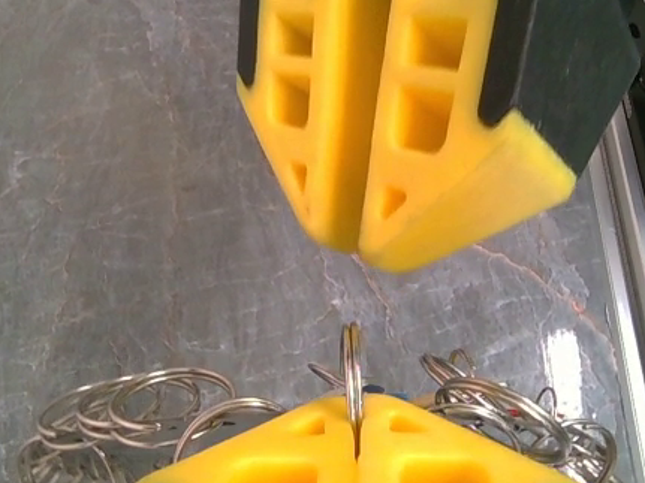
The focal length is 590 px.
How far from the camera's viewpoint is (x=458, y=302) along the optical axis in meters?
0.299

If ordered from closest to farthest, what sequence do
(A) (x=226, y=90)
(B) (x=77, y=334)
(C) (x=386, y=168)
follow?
(C) (x=386, y=168) → (B) (x=77, y=334) → (A) (x=226, y=90)

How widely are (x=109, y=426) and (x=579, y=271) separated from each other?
243mm

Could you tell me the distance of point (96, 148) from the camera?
35.1 centimetres

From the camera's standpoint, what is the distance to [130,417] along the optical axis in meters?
0.276

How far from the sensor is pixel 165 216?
32.7 centimetres

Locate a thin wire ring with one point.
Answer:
(350, 373)

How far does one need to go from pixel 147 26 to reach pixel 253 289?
22.1cm

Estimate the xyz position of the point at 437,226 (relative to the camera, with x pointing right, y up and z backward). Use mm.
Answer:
(19, 3, -98)

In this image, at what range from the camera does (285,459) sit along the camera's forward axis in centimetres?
7.3

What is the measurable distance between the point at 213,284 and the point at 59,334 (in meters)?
0.076

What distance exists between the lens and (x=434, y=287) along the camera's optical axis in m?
0.303

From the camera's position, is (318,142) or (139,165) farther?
(139,165)

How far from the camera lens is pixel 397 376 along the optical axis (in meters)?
0.280

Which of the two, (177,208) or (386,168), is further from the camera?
(177,208)

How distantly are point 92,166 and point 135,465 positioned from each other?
171 mm

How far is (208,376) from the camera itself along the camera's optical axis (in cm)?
27.5

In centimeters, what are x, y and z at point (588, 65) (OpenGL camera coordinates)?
(4.4, 2.9, -9.3)
